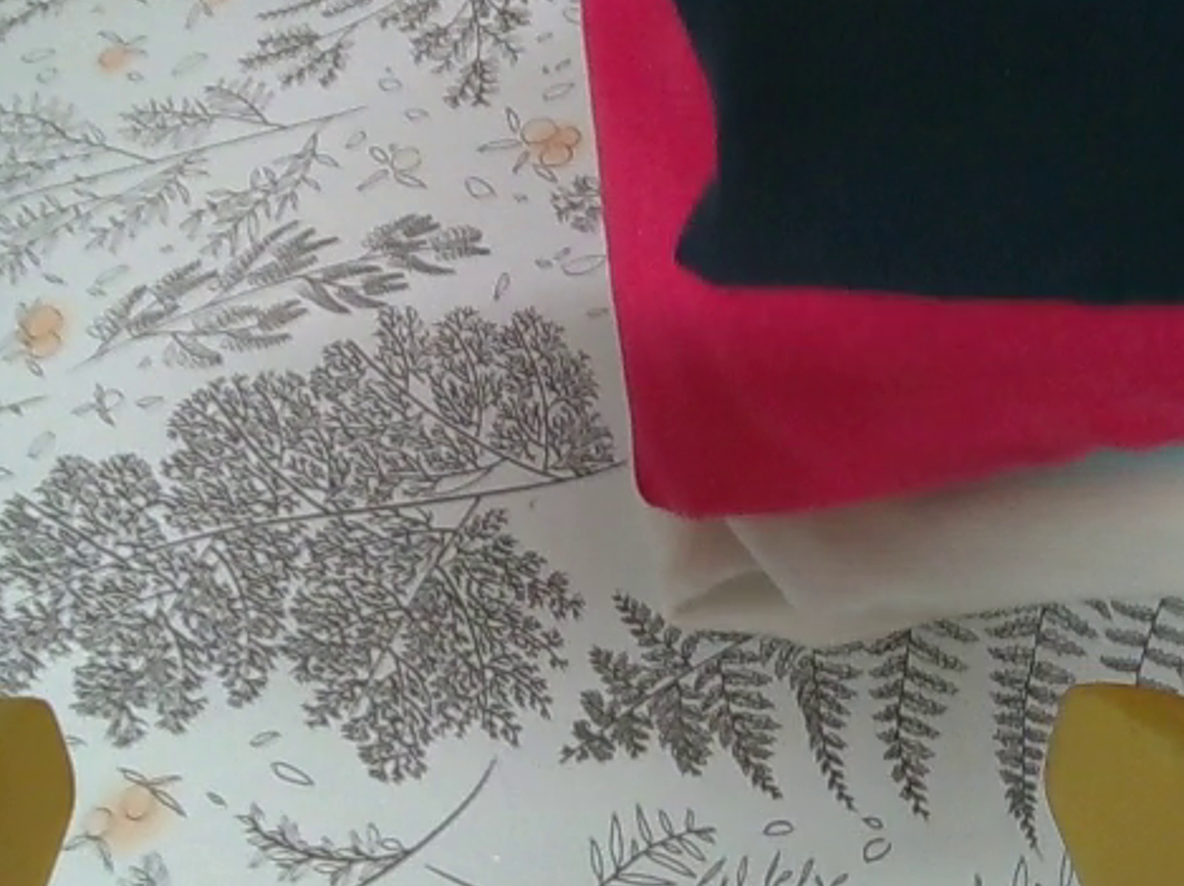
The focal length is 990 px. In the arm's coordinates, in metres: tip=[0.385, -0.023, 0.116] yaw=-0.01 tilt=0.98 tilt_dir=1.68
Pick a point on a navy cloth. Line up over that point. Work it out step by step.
Navy cloth: at (1013, 11)
Spot straight below the gripper: (660, 836)
Gap right in the picture: about 0.049 m
Gap up in the picture: about 0.056 m
Picture right, in the arm's axes = (cos(yaw), sin(yaw)) = (cos(-0.01), sin(-0.01)) = (1.000, -0.010)
Picture up, in the arm's axes = (-sin(yaw), cos(yaw)) = (0.010, 1.000)
Move = gap right * picture right + gap up * picture up = 0.049 * (1.000, -0.010) + 0.056 * (0.010, 1.000) = (0.050, 0.056) m
New position = tip + move = (0.385, -0.023) + (0.050, 0.056) = (0.435, 0.033) m
Length of the move = sqrt(0.050^2 + 0.056^2) = 0.075 m
Lined up already (within 0.02 m)? 0.075 >= 0.02, so no
